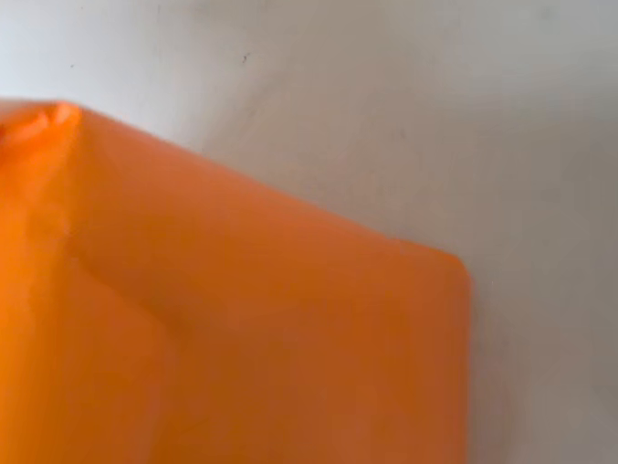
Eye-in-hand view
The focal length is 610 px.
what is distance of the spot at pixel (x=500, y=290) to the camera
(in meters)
0.18 m
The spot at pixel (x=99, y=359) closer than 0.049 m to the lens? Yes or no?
no
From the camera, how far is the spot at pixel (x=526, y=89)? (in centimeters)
18 cm
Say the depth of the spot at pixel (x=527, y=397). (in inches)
7 in
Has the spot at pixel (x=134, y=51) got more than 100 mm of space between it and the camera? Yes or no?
yes
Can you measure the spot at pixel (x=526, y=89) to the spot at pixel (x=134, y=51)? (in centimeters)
15 cm
